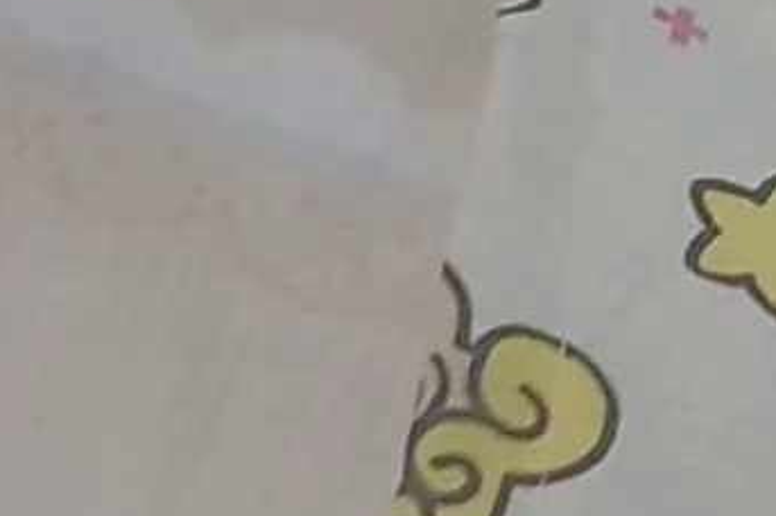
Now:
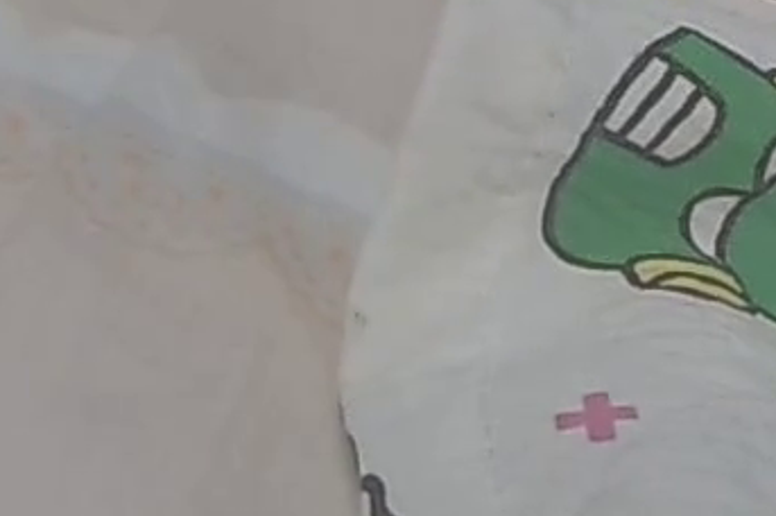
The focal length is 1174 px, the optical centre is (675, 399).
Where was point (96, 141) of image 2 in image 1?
out of view
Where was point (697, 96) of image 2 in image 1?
out of view
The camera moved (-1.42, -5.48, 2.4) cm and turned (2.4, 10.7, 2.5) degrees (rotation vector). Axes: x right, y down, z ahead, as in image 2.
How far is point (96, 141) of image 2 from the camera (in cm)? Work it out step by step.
In image 1: out of view, so can't triangulate
Depth by eye ≈ 14.1 cm
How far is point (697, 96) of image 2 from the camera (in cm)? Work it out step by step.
In image 1: out of view, so can't triangulate
Depth by eye ≈ 14.5 cm
